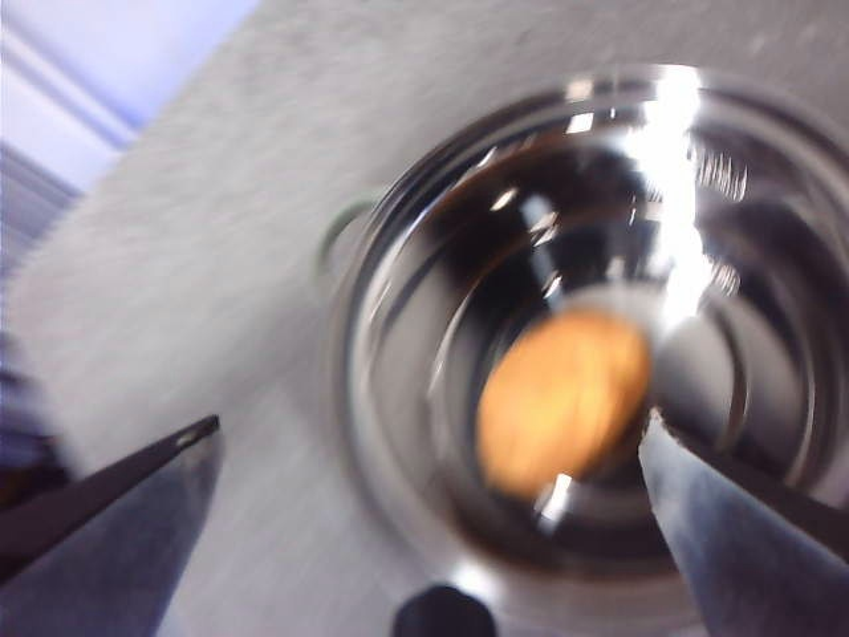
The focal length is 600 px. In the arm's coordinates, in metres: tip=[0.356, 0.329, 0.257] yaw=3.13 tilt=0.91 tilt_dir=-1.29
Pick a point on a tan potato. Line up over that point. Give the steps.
Tan potato: at (561, 397)
Spot straight below the gripper: (552, 536)
Gap right in the image ~ 0.013 m
Gap up in the image ~ 0.051 m
Image right, in the arm's axes = (cos(yaw), sin(yaw)) = (cos(3.13), sin(3.13)) = (-1.000, 0.012)
Image up, in the arm's axes = (-sin(yaw), cos(yaw)) = (-0.012, -1.000)
Move = gap right * image right + gap up * image up = 0.013 * (-1.000, 0.012) + 0.051 * (-0.012, -1.000) = (-0.014, -0.051) m
Target = tip + move = (0.356, 0.329) + (-0.014, -0.051) = (0.342, 0.278) m
Distance to move = sqrt((-0.014)**2 + (-0.051)**2) = 0.053 m
Already lined up (within 0.02 m)? 0.053 >= 0.02, so no
